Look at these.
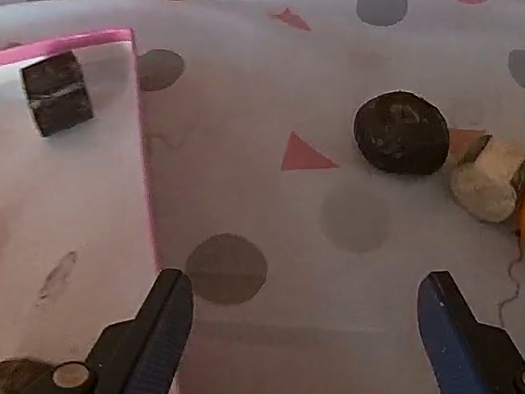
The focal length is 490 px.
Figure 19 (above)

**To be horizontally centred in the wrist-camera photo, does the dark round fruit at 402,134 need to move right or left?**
Left

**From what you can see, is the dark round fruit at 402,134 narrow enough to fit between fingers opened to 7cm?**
Yes

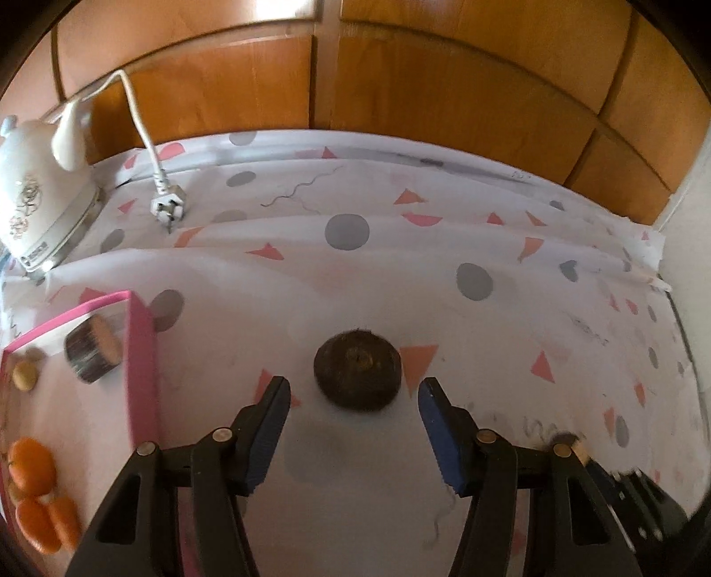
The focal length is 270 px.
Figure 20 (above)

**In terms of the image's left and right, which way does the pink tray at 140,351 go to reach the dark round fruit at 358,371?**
Right

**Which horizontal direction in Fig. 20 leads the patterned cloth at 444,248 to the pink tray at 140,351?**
Left

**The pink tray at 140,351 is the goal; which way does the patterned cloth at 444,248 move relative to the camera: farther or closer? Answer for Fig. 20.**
Closer

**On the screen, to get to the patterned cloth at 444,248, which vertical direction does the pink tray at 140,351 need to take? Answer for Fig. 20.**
Up

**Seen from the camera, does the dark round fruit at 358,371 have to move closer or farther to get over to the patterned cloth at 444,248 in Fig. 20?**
Farther

